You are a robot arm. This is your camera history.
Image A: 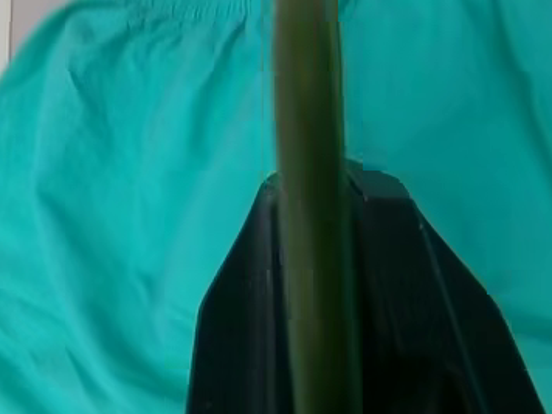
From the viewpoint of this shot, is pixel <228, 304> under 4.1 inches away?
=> yes
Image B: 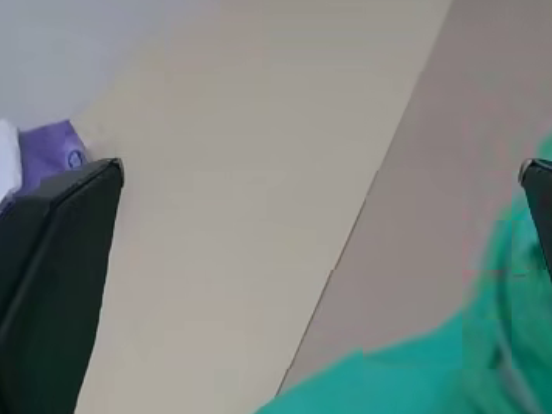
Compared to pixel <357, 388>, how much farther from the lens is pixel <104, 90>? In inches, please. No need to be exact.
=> 16 inches
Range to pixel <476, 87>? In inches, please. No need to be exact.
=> 20 inches
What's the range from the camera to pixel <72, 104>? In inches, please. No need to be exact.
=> 27 inches
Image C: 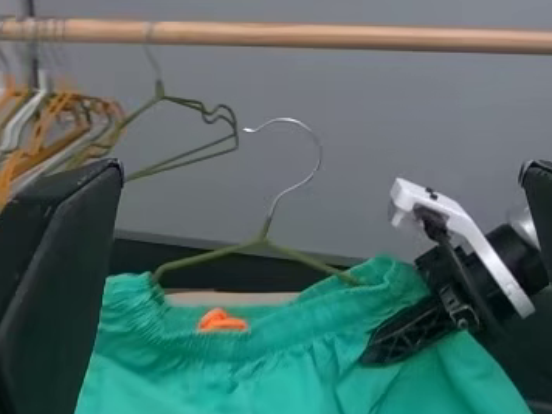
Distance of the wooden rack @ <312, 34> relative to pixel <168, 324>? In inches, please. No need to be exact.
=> 15 inches
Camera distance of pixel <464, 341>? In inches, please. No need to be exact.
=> 15 inches
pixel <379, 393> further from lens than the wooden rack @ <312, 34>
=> no
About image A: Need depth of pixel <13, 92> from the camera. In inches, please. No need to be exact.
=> 10 inches
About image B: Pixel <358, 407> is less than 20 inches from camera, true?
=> yes
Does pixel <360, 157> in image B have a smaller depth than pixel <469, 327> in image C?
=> no
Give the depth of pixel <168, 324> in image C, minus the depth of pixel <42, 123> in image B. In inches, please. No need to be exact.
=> -10 inches
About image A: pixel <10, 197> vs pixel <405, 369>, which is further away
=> pixel <10, 197>
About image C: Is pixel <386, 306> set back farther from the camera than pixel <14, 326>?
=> yes
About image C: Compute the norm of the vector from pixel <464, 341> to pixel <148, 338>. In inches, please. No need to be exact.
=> 8 inches
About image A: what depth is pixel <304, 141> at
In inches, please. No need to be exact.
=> 3 inches
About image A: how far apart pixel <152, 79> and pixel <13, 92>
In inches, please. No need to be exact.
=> 3 inches
